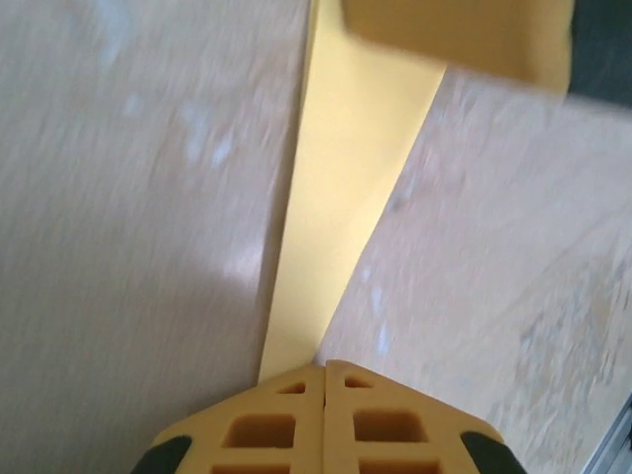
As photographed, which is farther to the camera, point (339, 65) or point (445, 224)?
point (445, 224)

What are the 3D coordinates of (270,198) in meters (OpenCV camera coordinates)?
(-0.008, -0.007, 0.078)

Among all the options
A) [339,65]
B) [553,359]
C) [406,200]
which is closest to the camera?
[339,65]

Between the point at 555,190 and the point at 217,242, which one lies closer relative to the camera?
the point at 217,242

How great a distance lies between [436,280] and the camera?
115 millimetres

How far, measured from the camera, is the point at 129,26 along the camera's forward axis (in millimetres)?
58

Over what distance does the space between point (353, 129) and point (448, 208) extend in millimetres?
40

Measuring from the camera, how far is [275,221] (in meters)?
0.079

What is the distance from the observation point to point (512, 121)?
12.1cm

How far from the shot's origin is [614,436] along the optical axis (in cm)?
26.8

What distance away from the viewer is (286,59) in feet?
0.240

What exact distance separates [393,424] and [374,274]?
3.5cm

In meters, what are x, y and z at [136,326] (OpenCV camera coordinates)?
(-0.028, 0.014, 0.068)

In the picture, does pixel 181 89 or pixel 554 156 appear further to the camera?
pixel 554 156

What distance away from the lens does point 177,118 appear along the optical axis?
6.4 cm

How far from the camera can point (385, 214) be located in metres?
0.097

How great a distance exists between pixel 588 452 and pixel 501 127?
212 millimetres

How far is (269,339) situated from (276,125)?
4.0cm

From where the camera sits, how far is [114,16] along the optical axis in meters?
0.056

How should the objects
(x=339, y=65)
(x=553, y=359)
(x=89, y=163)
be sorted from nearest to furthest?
(x=89, y=163), (x=339, y=65), (x=553, y=359)

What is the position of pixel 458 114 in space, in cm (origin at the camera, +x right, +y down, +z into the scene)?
(3.5, -3.0, 10.5)
